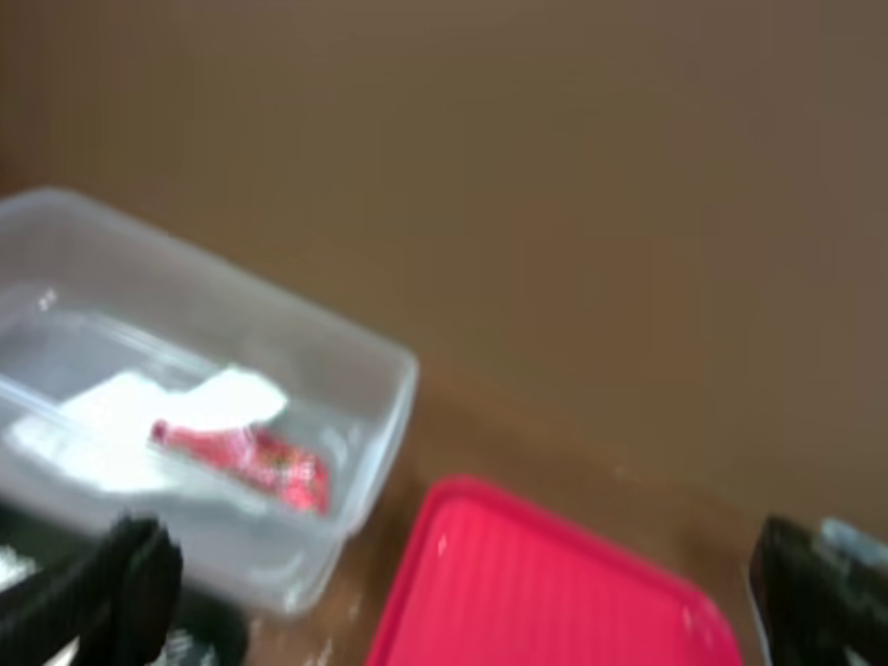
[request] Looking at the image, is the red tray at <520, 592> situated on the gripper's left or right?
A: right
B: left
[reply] A
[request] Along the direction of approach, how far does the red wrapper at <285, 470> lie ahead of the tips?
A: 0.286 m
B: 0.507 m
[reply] A
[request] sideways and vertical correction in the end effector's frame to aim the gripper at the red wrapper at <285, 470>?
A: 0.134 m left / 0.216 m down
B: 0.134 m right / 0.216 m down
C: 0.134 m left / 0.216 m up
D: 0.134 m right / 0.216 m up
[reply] A
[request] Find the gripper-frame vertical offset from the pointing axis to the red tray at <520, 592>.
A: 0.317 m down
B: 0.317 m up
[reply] A
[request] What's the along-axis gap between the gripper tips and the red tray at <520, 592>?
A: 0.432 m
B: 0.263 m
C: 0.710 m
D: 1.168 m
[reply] B
